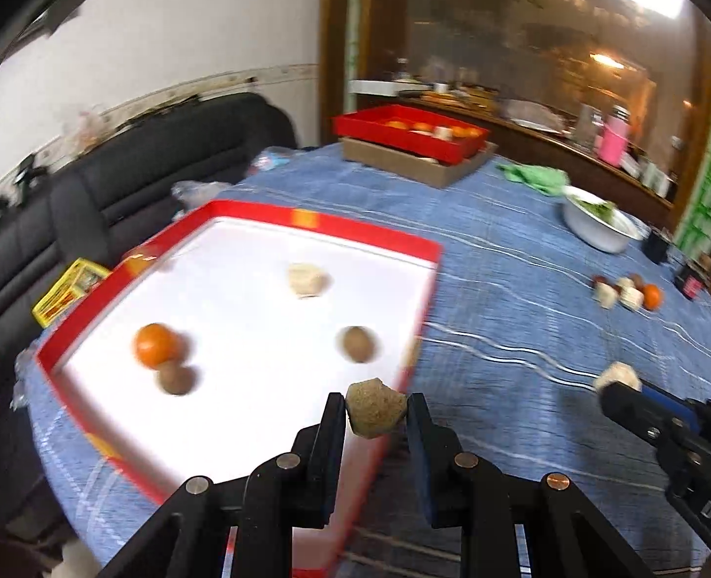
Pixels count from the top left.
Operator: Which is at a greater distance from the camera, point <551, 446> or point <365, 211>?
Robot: point <365, 211>
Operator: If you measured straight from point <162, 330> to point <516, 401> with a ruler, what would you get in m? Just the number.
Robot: 0.237
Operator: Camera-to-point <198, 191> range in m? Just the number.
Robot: 0.808
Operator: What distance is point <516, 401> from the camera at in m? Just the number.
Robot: 0.169
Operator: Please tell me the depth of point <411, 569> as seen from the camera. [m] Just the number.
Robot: 0.097
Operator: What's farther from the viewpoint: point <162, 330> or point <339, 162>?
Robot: point <339, 162>
